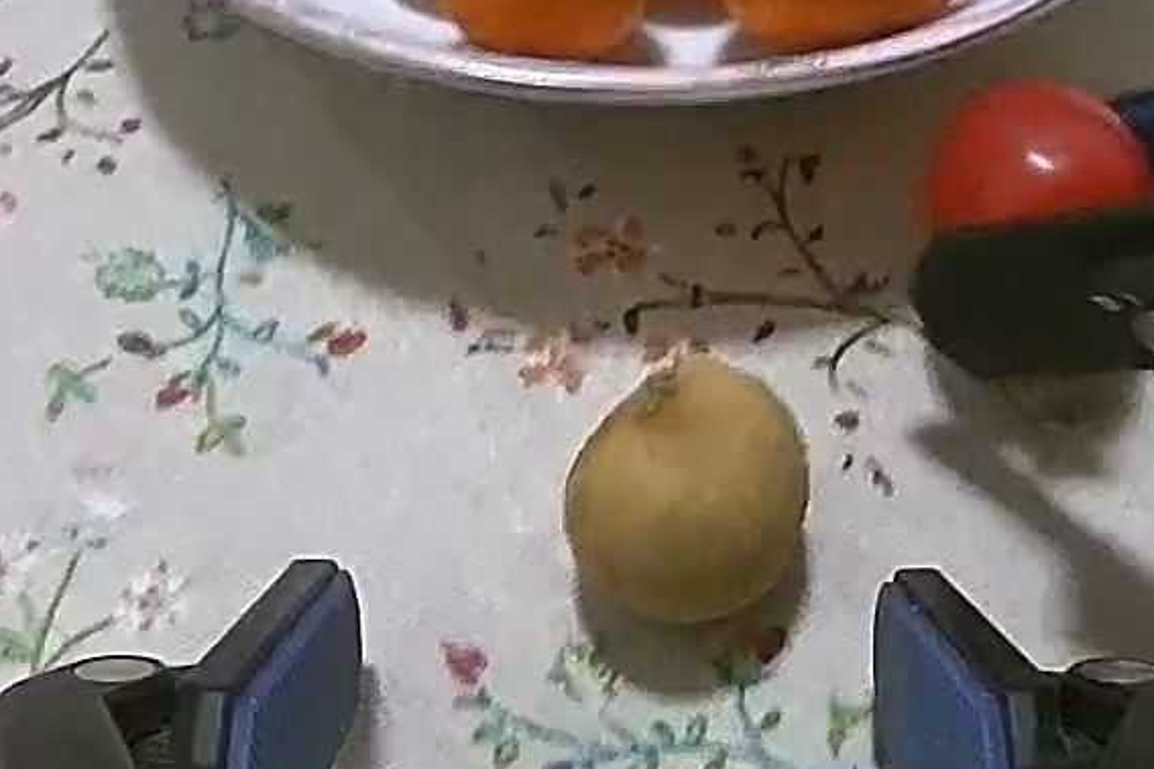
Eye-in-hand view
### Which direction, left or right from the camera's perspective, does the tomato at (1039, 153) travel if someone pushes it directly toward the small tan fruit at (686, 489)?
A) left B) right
A

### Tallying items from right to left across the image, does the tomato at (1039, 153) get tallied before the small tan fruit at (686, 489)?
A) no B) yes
B

